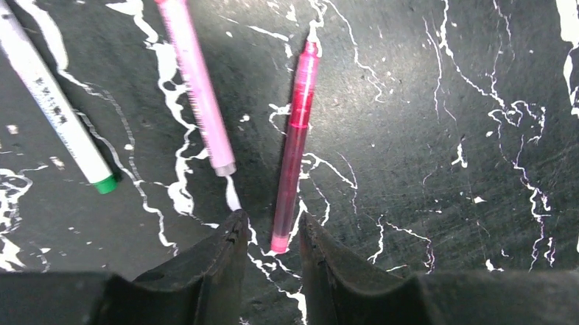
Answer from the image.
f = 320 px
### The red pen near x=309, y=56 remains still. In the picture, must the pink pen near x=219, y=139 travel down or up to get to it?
Up.

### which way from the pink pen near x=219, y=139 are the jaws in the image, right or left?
Right.

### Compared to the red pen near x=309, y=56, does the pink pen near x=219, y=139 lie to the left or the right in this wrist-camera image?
Left.

